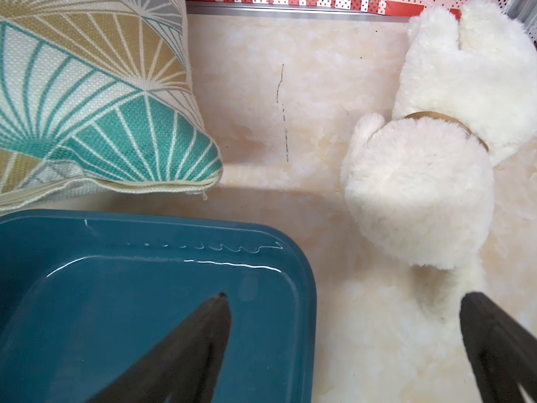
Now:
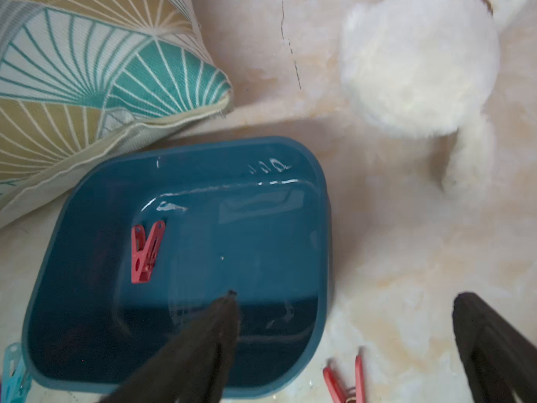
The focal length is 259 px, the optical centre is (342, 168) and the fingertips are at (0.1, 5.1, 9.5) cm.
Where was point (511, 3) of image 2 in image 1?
[502, 151]
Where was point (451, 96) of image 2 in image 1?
[455, 240]
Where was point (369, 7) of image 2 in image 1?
[385, 124]
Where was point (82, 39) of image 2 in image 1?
[46, 75]
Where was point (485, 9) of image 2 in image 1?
[486, 155]
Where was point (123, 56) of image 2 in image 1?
[97, 106]
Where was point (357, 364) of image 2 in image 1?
out of view
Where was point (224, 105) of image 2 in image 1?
[209, 184]
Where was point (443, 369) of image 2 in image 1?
out of view
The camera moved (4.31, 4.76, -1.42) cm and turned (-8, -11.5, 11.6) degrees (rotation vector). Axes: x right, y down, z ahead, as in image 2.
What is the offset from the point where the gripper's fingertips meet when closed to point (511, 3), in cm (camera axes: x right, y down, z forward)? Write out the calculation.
Match in image 1: (502, 151)
Lens distortion: small
Corrected for the turn = (502, 151) rotated by (8, 11.5, -11.6) degrees = (579, 64)
Shift in x = 579 - 511 = 68 px
Pixels from centre = 579 - 342 = 237 px
Depth = (focal length · move right - pixels from centre · move ahead) / shift = (259 · 4.31 - 237 · (-1.42)) / 68 = (1116.29 - (-336.54)) / 68 = 1452.83 / 68 = 21.4 cm
Right of the camera ≈ 13.9 cm
Down from the camera ≈ -12.7 cm
From the fingertips = (right, down, depth) - fingertips = (13.9, -12.7, 21.4) - (0.1, 5.1, 9.5) = (13.8, -17.8, 11.9) cm
Between the fingers? no
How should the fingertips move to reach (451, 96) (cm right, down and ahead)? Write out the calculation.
Match in image 1: (455, 240)
Lens distortion: small, but non-square pixels can throw off triangulation
Depth ≈ 17.4 cm
Right of the camera ≈ 7.3 cm
Down from the camera ≈ -4.5 cm
From the fingertips = (right, down, depth) - fingertips = (7.3, -4.5, 17.4) - (0.1, 5.1, 9.5) = (7.2, -9.6, 7.9) cm
Between the fingers? no
